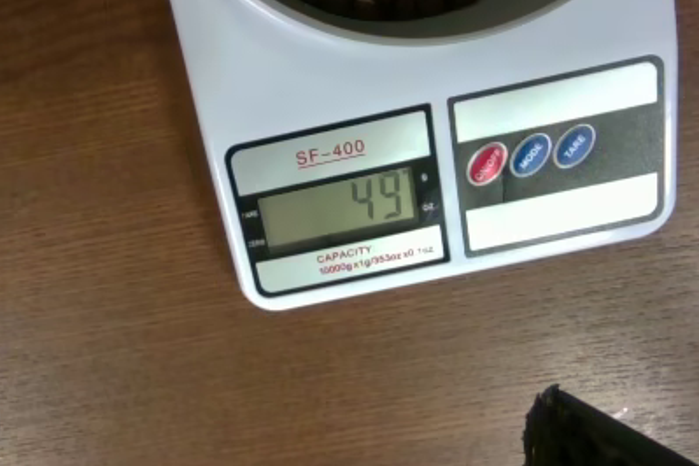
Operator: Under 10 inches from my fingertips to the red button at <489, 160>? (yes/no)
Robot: yes
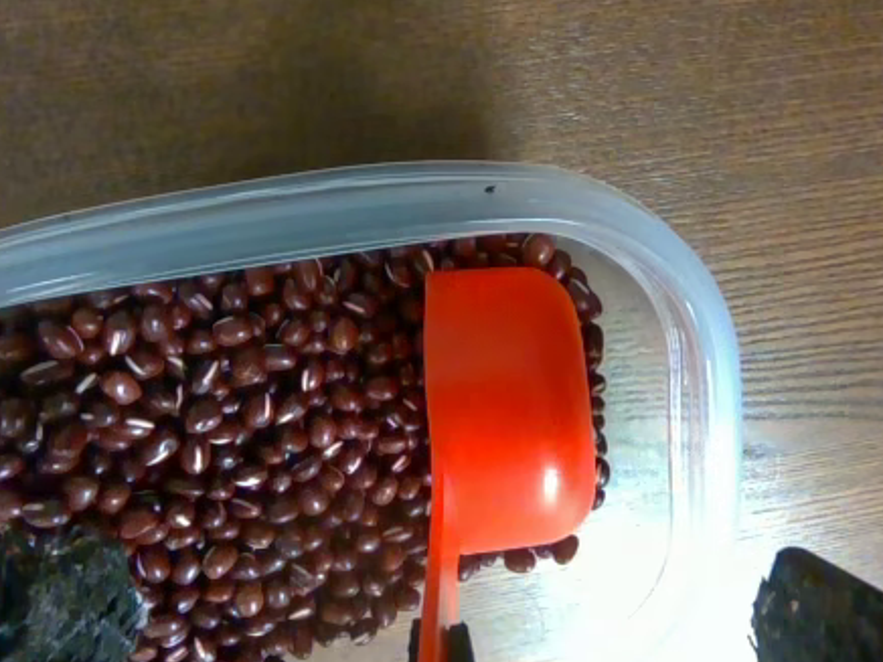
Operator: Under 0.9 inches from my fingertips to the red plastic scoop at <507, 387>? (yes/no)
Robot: no
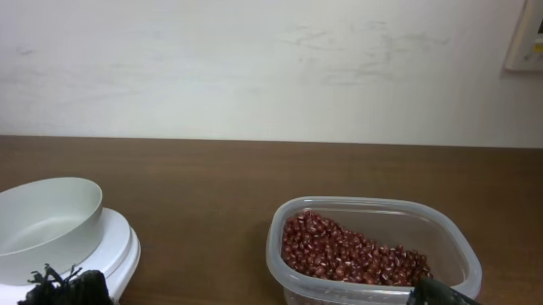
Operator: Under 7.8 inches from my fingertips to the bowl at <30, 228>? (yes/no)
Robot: no
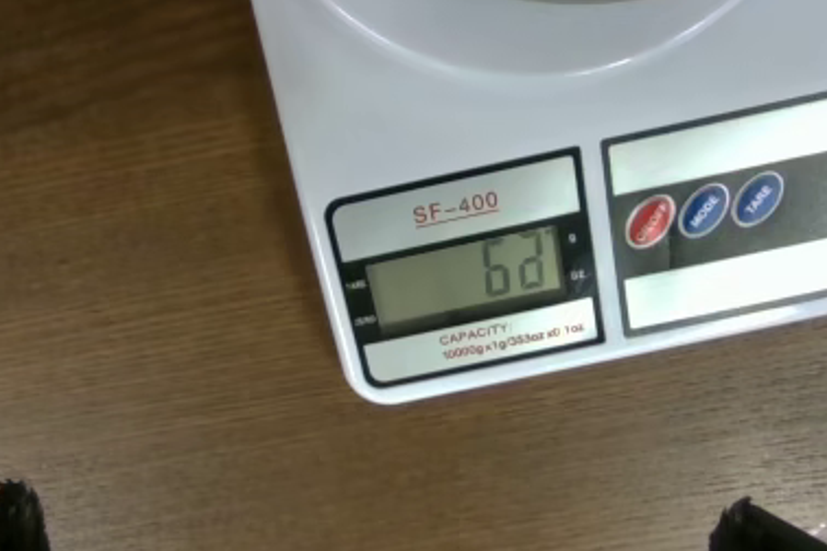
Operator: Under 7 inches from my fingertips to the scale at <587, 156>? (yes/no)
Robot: yes
